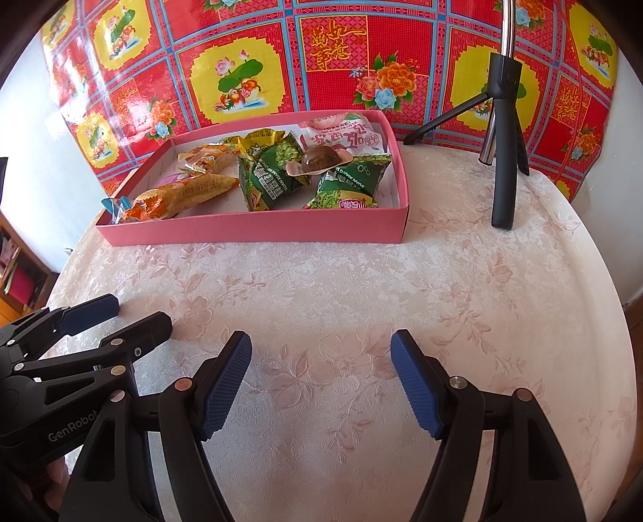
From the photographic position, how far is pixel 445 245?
6.13 inches

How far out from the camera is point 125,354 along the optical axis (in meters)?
0.084

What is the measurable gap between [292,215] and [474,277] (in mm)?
122

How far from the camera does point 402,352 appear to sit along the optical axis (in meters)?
0.097

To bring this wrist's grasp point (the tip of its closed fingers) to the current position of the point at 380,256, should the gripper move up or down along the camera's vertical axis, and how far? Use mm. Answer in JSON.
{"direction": "up", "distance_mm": 45}

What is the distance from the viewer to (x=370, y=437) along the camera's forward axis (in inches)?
3.71

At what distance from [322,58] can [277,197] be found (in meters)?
0.161

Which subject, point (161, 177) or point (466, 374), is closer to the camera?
point (466, 374)

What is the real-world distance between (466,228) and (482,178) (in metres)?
0.091

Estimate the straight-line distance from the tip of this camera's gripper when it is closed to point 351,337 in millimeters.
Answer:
15

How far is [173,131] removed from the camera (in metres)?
0.255

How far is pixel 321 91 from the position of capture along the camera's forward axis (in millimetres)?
215

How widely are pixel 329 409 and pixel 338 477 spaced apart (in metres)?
0.036

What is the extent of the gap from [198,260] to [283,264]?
2.61 inches

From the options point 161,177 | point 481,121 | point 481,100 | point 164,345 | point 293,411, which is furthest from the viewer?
point 161,177

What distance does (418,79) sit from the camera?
0.606 feet

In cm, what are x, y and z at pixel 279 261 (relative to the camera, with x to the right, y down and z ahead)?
(-2.8, -0.5, 15.8)

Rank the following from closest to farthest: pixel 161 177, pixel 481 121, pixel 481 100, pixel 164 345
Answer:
pixel 164 345 < pixel 481 100 < pixel 481 121 < pixel 161 177

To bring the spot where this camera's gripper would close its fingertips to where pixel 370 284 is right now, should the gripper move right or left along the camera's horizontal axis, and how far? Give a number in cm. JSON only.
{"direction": "right", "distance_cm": 2.7}

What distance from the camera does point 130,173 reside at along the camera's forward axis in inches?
11.61

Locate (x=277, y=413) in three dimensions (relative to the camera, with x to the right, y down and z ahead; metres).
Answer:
(-0.022, 0.071, 0.104)

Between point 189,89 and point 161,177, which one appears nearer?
point 189,89

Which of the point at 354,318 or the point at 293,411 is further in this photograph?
the point at 354,318

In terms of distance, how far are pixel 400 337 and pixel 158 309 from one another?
0.154m

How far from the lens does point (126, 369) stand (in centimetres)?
6.9

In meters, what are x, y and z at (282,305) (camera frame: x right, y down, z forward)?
(-0.023, 0.021, 0.140)

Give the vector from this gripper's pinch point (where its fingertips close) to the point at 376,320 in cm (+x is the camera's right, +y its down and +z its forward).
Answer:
(2.8, -0.9, 0.0)
